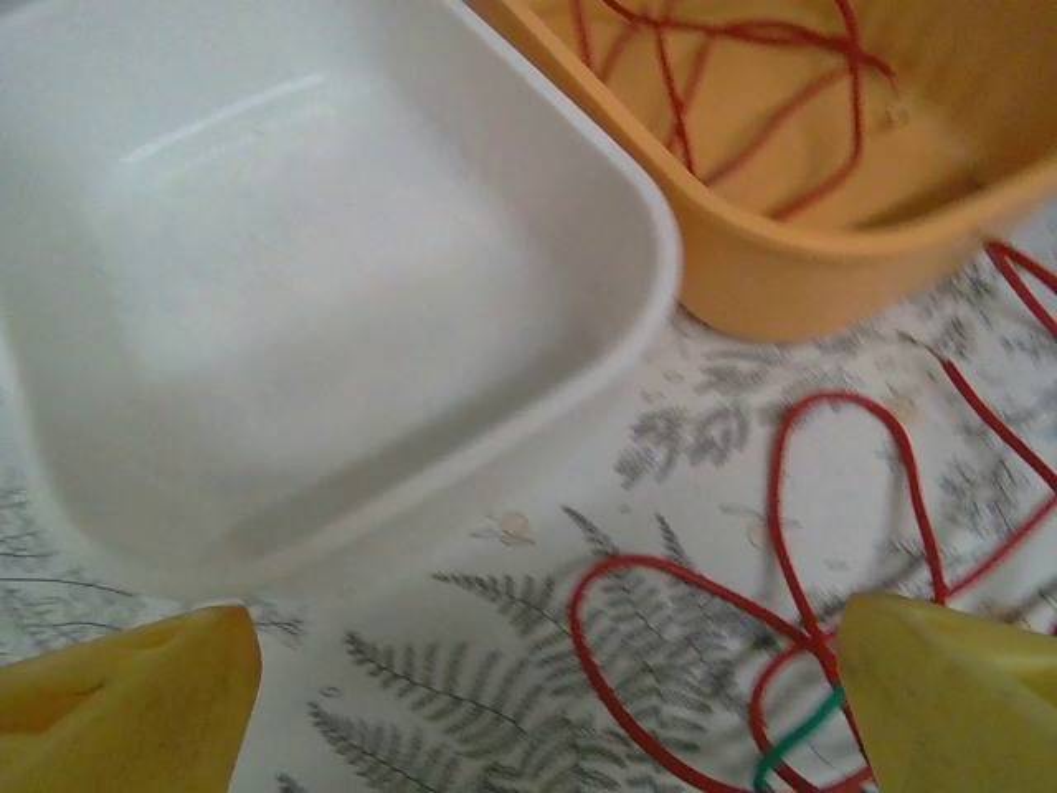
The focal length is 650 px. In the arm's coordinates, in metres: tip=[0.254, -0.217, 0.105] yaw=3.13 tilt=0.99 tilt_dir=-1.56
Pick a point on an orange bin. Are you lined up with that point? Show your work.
Orange bin: pixel (960, 147)
Going straight down, the gripper lands at: (556, 699)
Gap right in the picture ≈ 0.163 m
Gap up in the picture ≈ 0.192 m
Picture right, in the arm's axes = (cos(yaw), sin(yaw)) = (cos(3.13), sin(3.13)) = (-1.000, 0.012)
Picture up, in the arm's axes = (-sin(yaw), cos(yaw)) = (-0.012, -1.000)
Move = gap right * picture right + gap up * picture up = 0.163 * (-1.000, 0.012) + 0.192 * (-0.012, -1.000) = (-0.165, -0.190) m
New position = tip + move = (0.254, -0.217) + (-0.165, -0.190) = (0.089, -0.407) m
Length of the move = sqrt((-0.165)^2 + (-0.190)^2) = 0.252 m
Lined up (within 0.02 m)? 0.252 >= 0.02, so no
